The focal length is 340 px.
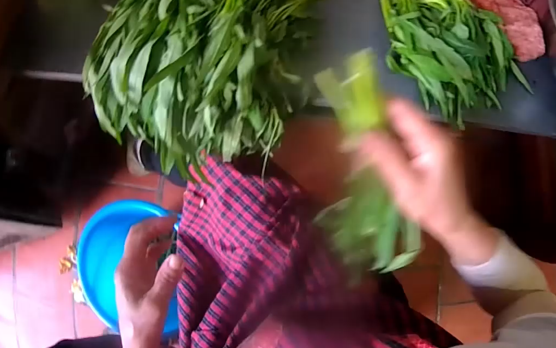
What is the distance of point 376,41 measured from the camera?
0.415 m

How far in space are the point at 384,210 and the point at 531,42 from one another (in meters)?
0.420

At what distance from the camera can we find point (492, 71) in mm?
403

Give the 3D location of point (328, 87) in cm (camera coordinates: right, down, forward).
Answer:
(3.7, -6.4, 24.1)

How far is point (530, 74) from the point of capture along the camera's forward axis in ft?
1.417

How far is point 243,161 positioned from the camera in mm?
516

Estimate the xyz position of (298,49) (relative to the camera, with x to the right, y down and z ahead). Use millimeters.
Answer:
(23, -158, 411)

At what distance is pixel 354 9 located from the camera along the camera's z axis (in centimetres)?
42.2

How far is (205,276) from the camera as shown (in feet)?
1.712

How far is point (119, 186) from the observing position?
882 millimetres

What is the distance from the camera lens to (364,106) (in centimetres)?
24.0

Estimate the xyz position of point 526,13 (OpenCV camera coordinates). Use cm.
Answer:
(42.4, -27.4, 41.5)

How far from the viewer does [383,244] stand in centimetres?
29.0
